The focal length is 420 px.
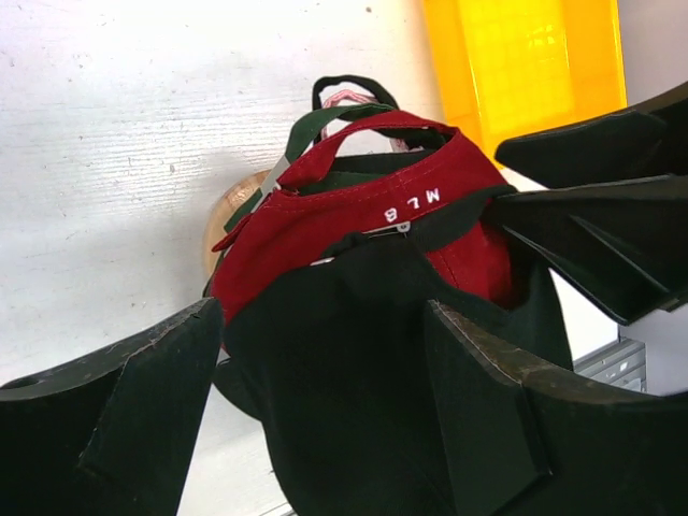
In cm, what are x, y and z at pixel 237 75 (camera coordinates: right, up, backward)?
(-8.7, 16.5, -37.1)

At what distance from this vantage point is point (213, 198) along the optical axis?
0.373m

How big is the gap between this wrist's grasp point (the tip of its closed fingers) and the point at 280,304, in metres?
0.040

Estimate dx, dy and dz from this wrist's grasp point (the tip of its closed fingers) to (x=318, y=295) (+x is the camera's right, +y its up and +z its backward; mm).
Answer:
(-2, 3, -29)

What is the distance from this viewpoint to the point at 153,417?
9.6 centimetres

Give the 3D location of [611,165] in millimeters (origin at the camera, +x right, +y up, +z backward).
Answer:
(143, 51, -218)

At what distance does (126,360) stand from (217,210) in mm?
295

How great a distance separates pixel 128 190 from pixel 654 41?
70.2cm

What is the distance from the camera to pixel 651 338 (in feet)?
2.251

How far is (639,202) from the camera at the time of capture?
16.1 cm

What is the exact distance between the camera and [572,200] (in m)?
0.172

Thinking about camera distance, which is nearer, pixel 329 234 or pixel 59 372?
pixel 59 372

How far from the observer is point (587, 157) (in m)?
0.219

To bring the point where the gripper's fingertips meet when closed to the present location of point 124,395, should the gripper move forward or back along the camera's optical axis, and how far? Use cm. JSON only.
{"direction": "back", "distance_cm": 6.6}

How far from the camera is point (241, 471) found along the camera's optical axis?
412 mm

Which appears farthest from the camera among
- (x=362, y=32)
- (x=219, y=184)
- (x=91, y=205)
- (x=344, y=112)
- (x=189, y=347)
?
(x=362, y=32)

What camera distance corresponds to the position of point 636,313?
0.594ft

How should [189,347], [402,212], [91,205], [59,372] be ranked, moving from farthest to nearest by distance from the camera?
[91,205], [402,212], [189,347], [59,372]

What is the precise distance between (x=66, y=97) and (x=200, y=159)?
106mm

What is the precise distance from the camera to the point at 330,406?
0.586 feet

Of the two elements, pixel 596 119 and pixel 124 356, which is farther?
pixel 596 119

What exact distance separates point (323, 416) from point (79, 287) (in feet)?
0.840

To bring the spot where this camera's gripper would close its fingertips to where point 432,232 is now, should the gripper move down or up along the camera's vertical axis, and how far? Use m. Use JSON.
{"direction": "up", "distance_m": 0.029}

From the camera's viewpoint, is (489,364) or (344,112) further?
(344,112)

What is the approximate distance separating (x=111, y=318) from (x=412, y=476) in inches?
11.11

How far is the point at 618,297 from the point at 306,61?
1.092ft

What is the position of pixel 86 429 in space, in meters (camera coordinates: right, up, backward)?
(-0.043, -0.029, -0.071)
